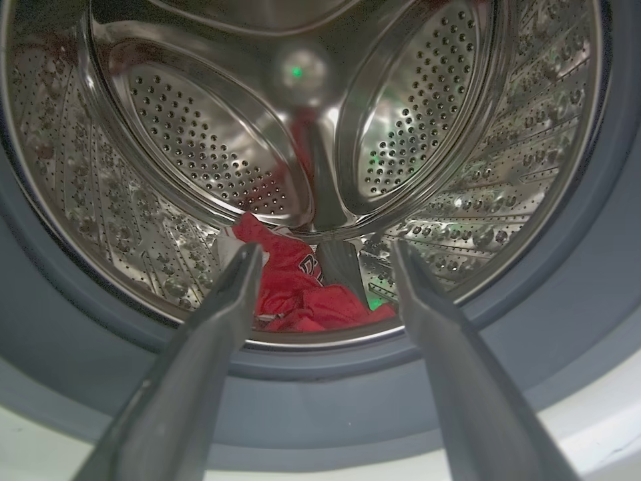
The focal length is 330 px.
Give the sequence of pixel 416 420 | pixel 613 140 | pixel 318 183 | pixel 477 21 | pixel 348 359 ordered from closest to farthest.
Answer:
1. pixel 613 140
2. pixel 416 420
3. pixel 348 359
4. pixel 477 21
5. pixel 318 183

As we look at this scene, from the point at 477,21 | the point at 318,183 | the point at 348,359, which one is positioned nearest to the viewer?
the point at 348,359

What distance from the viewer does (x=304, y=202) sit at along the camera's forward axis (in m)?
0.54

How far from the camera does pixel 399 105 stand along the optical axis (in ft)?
1.49

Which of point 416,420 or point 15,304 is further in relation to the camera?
point 416,420

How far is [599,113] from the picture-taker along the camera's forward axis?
150 millimetres

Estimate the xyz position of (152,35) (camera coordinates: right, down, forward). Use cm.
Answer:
(-20.5, -25.0, 39.4)

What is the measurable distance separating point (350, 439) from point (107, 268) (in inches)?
7.57

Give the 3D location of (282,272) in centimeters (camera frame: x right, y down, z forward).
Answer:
(-5.3, 4.4, 46.0)

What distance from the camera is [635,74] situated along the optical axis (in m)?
0.12

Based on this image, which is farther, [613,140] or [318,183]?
[318,183]

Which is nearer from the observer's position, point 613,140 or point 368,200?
point 613,140

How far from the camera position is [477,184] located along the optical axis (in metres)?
0.43

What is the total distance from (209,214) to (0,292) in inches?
15.24

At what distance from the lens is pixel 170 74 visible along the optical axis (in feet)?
1.40

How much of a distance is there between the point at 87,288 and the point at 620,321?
29.2 centimetres

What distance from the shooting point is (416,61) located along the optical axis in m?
0.42

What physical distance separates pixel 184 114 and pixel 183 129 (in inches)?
0.89

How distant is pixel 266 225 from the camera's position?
1.832 feet

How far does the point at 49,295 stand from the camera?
0.18m

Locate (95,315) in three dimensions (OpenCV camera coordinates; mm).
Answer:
(-136, 46, 203)

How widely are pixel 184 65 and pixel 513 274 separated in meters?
0.44

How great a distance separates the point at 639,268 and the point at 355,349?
0.617 feet
